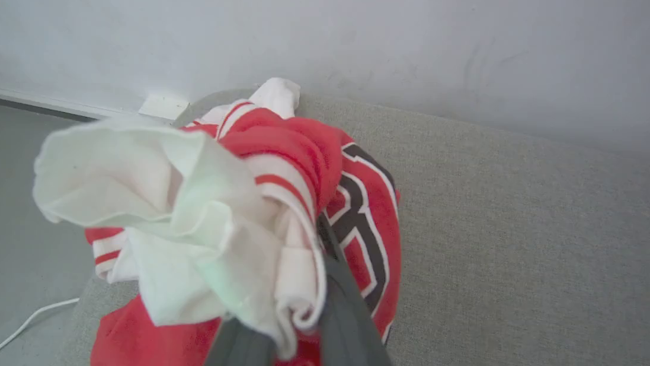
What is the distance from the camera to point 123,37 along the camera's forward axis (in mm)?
439

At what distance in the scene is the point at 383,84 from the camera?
0.390 meters

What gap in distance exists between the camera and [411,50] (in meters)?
0.333

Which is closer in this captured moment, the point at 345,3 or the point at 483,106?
the point at 345,3

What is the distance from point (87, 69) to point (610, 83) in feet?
2.706

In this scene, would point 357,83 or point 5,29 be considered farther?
point 5,29

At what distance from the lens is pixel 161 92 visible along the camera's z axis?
559 millimetres

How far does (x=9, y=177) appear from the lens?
678mm

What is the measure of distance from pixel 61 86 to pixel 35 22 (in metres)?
0.217

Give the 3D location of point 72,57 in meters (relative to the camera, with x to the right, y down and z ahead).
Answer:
(-0.494, -0.246, 0.522)

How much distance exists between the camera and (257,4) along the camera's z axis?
33.1 cm

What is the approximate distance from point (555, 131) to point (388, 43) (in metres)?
0.241

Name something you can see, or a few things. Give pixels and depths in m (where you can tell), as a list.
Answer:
- white cable (13, 336)
- pale wall (404, 29): 0.313 m
- garment (178, 217)

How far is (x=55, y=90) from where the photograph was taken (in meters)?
0.656

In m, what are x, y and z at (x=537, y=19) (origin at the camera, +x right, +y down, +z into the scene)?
(0.194, -0.149, 0.267)

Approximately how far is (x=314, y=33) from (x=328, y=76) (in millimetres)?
68

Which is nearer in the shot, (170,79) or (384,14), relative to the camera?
(384,14)

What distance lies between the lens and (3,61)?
0.603m
